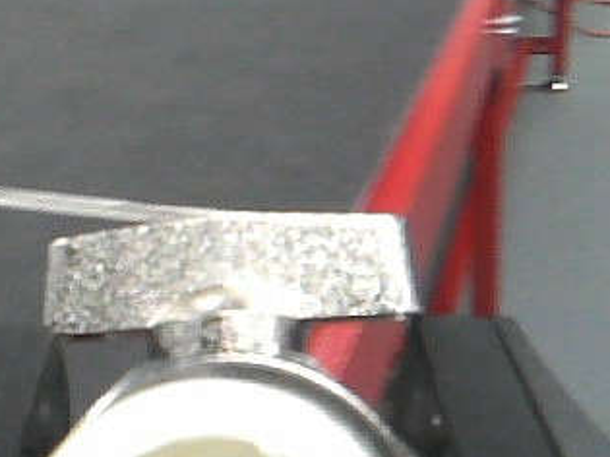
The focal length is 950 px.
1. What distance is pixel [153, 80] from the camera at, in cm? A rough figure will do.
Roughly 104 centimetres.
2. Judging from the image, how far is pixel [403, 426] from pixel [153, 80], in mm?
Roughly 959 millimetres.
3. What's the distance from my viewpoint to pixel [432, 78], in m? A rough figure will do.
Roughly 0.98 metres.
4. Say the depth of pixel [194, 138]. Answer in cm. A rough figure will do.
Roughly 91 centimetres.
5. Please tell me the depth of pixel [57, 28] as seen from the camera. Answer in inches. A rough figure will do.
Roughly 48 inches.
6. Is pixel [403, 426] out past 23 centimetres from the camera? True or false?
False.
